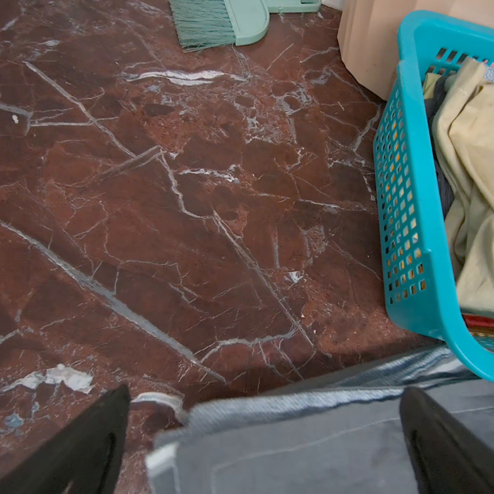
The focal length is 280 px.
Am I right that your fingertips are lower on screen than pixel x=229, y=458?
No.
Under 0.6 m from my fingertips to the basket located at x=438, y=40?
Yes.
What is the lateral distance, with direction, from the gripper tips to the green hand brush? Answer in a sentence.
To line the gripper up with the green hand brush, it needs to move 0.06 m to the left.
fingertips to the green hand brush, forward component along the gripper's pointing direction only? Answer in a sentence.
The forward offset of the green hand brush from the gripper's fingertips along the tool axis is 0.32 m.
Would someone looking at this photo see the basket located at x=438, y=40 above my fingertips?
Yes.
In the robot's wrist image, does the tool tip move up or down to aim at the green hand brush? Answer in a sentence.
Aiming the end effector at the green hand brush requires, in the camera image, a move up.
